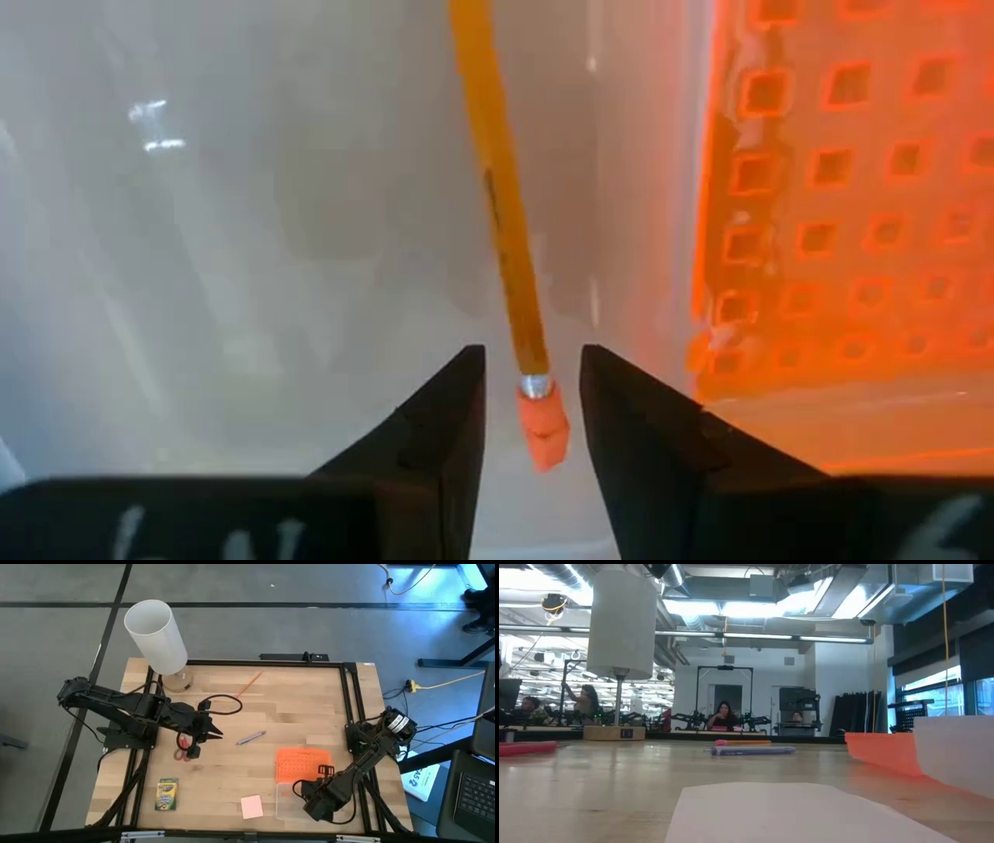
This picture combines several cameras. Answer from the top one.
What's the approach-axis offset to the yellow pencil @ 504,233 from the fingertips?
Roughly 0.8 cm ahead of the tips.
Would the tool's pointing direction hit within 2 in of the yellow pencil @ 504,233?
yep
